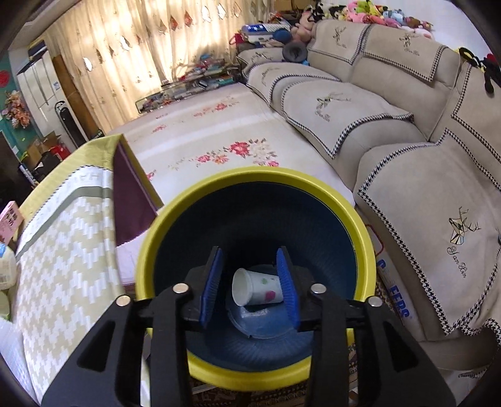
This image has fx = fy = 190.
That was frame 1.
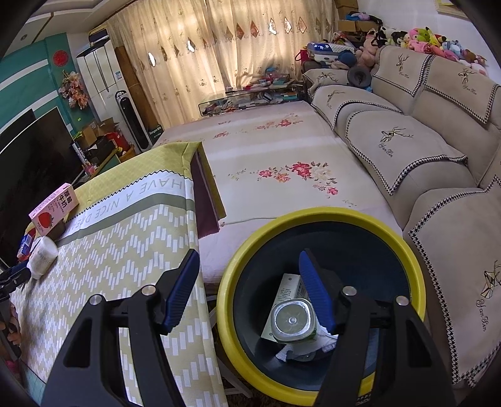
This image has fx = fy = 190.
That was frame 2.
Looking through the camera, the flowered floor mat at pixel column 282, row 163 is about 114.9 centimetres away.
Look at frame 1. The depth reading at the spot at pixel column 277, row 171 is 22.3 centimetres.
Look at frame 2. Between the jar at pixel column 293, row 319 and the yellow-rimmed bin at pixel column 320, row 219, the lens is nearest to the jar.
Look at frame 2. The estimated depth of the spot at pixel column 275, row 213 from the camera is 88.2 centimetres.
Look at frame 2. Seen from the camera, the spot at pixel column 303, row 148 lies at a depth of 122.5 centimetres.
